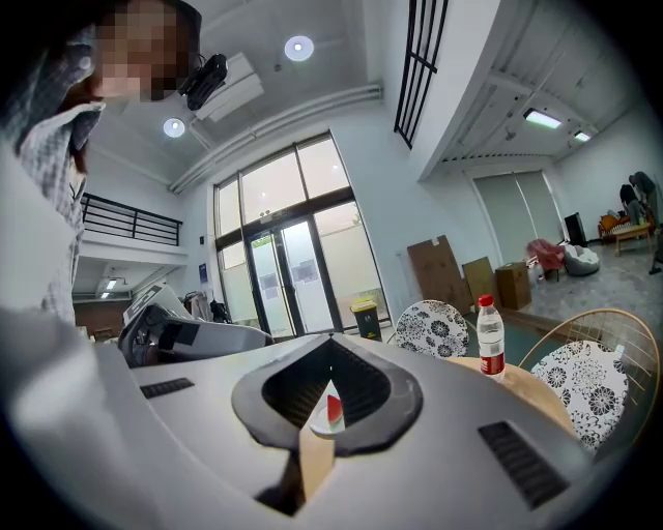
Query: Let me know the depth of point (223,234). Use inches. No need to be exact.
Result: 132 inches
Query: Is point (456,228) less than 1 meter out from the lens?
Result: No
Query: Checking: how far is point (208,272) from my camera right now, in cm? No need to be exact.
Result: 295 centimeters
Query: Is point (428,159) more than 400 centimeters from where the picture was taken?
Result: No
